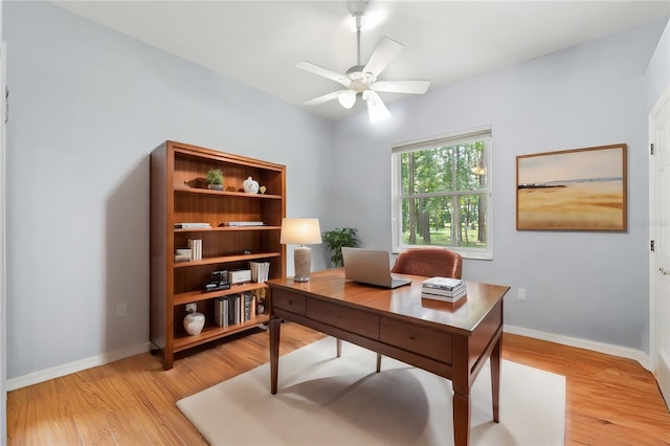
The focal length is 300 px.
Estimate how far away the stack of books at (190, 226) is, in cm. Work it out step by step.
Endpoints: (174, 225), (211, 225)
True size ≈ 33.1 cm
Size in pixels = 211 - 174 = 37 px
Depth = focal length * true size / size in pixels = 300 * 33.1 / 37 = 268.4 cm
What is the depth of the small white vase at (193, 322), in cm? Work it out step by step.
Endpoints: (194, 311), (194, 335)
True size ≈ 21.3 cm
Size in pixels = 335 - 311 = 24 px
Depth = focal length * true size / size in pixels = 300 * 21.3 / 24 = 266.2 cm
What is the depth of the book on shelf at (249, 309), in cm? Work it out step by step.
Endpoints: (248, 292), (249, 320)
True size ≈ 29.1 cm
Size in pixels = sqrt((249 - 248)^2 + (320 - 292)^2) = 28 px
Depth = focal length * true size / size in pixels = 300 * 29.1 / 28 = 311.8 cm
